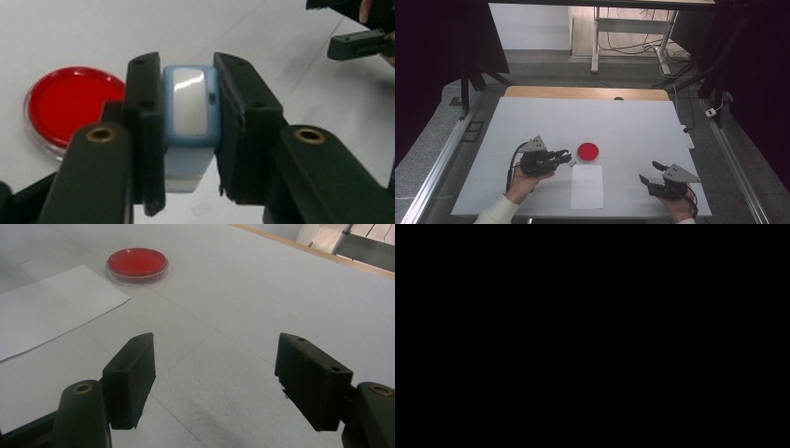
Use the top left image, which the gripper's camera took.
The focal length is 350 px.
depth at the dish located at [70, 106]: 24cm
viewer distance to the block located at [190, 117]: 10cm
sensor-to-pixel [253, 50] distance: 38cm
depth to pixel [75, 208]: 6cm
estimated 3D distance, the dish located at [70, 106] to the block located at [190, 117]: 16cm
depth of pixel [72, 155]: 7cm
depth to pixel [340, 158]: 7cm
